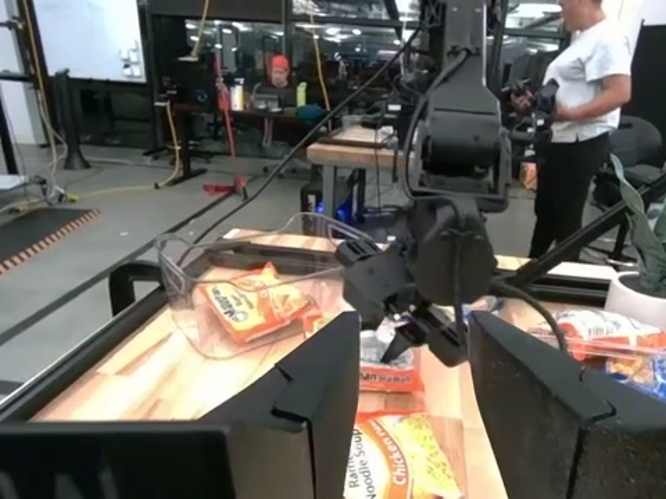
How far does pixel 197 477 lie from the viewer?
1.45 inches

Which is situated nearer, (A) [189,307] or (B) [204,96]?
(A) [189,307]

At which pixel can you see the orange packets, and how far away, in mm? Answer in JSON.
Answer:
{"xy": [389, 465], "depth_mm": 354}

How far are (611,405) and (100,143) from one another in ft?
19.59

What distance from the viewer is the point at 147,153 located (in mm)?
5207

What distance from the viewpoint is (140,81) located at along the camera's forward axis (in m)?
4.90

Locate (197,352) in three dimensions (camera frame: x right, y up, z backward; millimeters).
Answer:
(-160, -124, -551)

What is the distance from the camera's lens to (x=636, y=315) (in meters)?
0.56

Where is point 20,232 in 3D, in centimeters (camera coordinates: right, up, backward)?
(-209.3, 11.6, -318.8)

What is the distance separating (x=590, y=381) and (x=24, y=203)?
4410 mm

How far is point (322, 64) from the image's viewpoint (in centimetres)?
437.2

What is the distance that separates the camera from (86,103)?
5156 mm

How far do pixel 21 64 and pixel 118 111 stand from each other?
124.3 cm

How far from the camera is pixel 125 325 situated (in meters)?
0.58

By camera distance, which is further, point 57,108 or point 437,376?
point 57,108

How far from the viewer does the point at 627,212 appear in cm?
58.4

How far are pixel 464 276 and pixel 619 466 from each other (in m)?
0.30

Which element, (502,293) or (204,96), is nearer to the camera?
(502,293)
